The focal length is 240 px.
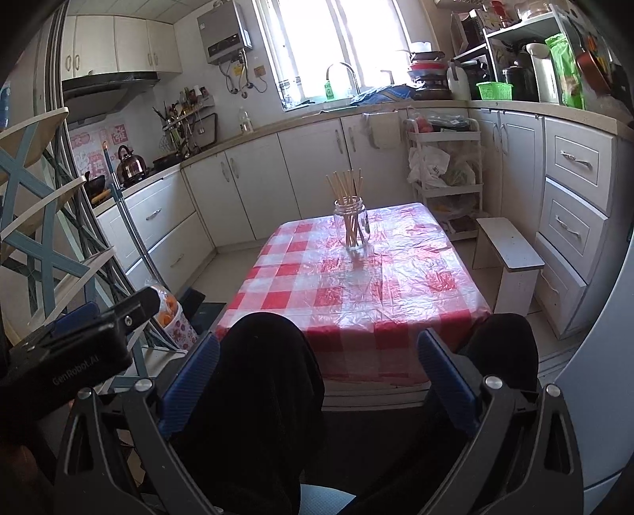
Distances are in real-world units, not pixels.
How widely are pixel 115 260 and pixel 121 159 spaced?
1227mm

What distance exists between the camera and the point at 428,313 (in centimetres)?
37.3

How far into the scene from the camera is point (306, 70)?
148.1 centimetres

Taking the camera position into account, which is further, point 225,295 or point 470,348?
point 225,295

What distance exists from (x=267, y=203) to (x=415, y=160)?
0.950 m

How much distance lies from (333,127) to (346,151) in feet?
0.516

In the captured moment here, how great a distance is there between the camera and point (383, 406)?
641 millimetres

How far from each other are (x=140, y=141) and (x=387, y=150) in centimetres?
199.8

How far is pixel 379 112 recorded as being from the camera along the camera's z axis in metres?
1.098

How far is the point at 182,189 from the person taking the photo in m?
1.454

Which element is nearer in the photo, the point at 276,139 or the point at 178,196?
the point at 276,139

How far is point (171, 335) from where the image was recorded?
0.814 meters

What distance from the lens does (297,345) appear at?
32.1 cm

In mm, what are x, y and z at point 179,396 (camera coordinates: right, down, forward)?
(-54, 51, 73)

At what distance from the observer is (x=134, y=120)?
1365mm

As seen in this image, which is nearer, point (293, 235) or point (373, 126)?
point (293, 235)

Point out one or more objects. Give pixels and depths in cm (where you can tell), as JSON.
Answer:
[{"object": "white stool", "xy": [509, 254], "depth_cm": 67.0}, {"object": "red-and-white checked cloth", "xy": [356, 286], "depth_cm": 48.5}, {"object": "clear glass jar", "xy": [352, 223]}]

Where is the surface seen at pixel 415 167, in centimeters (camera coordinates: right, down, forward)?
(48.1, -48.7, 107.9)
